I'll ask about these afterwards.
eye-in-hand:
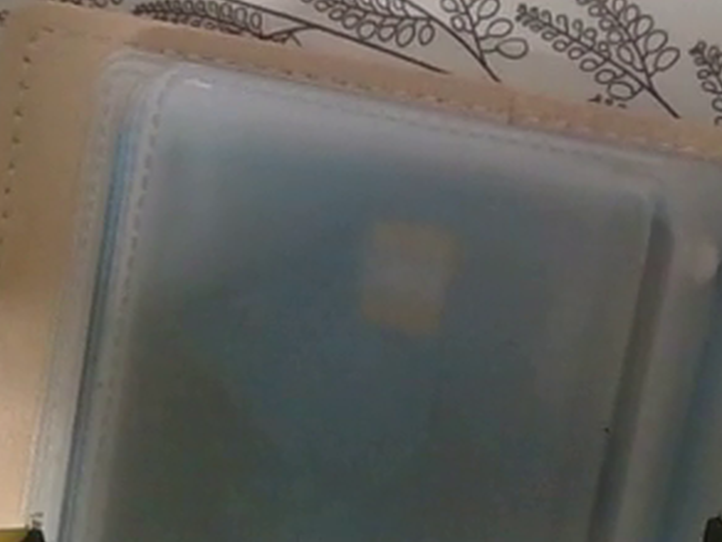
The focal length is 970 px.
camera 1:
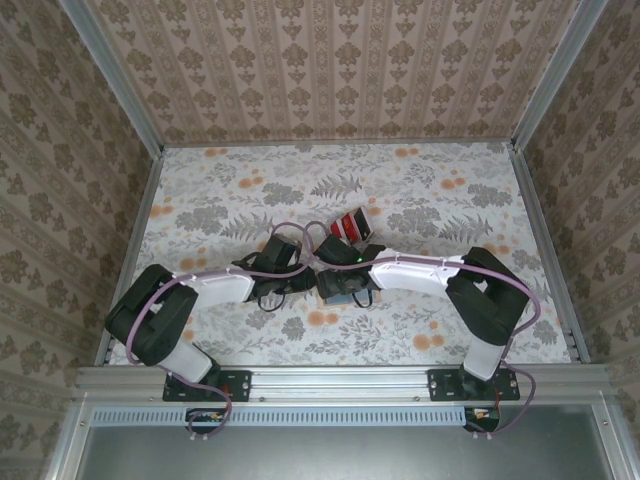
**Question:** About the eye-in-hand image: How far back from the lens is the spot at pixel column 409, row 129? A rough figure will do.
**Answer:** 10 cm

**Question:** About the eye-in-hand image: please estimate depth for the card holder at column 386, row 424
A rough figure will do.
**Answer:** 11 cm

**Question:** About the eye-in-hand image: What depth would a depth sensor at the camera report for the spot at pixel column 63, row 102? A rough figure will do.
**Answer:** 12 cm

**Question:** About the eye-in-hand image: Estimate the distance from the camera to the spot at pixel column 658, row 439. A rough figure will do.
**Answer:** 10 cm

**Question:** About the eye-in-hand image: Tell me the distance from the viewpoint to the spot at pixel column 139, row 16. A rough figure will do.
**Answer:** 11 cm

